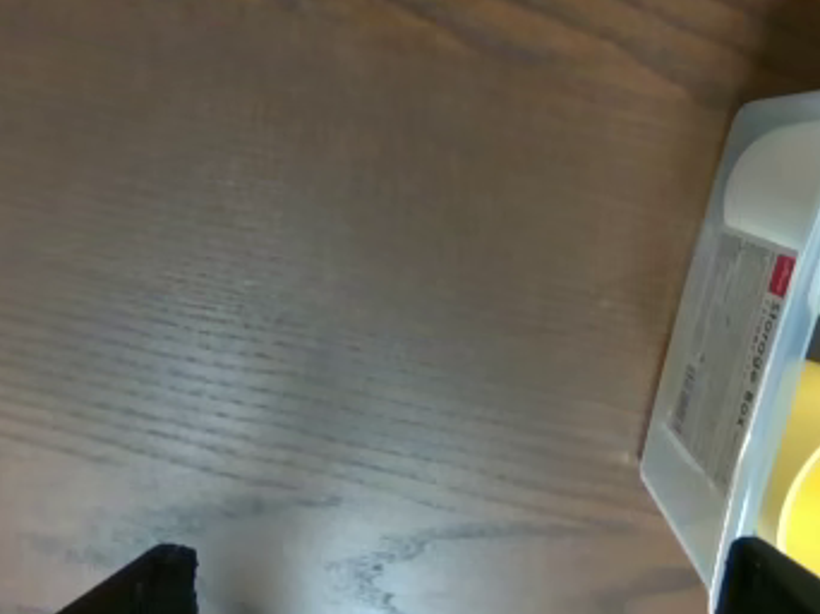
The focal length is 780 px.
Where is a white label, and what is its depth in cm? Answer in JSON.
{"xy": [742, 284], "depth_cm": 25.9}
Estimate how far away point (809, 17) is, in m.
0.29
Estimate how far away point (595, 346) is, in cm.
31.5
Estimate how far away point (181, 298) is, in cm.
29.0
